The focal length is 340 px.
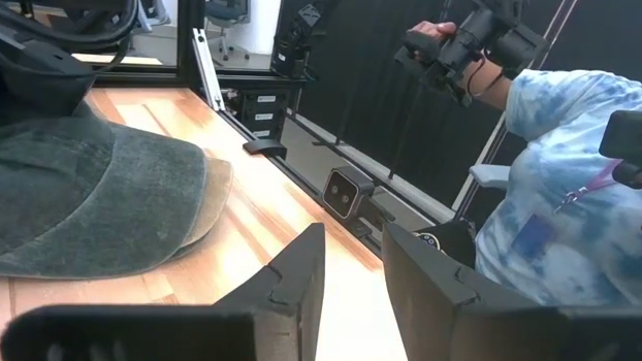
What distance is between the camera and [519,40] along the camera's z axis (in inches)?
15.94

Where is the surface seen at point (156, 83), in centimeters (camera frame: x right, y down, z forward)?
(-29.6, -17.5, 60.1)

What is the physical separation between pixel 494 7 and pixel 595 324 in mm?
450

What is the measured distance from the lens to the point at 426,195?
220.8 cm

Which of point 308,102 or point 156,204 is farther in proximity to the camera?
point 308,102

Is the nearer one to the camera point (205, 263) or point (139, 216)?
point (139, 216)

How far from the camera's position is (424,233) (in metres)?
0.884

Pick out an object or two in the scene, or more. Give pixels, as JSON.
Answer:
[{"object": "tie-dye shirt", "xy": [542, 189]}]

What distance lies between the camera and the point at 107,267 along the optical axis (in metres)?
0.249

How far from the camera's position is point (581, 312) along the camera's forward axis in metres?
0.035

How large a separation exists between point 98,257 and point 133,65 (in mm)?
486

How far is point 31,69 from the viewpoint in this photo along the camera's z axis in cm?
21.0

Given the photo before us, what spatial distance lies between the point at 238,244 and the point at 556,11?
188.3 cm

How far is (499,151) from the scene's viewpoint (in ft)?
5.926

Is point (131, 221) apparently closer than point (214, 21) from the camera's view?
Yes

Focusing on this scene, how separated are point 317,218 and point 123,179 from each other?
195mm

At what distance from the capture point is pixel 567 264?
2.008ft

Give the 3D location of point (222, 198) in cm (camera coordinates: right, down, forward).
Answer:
(-8.8, 1.6, 30.0)
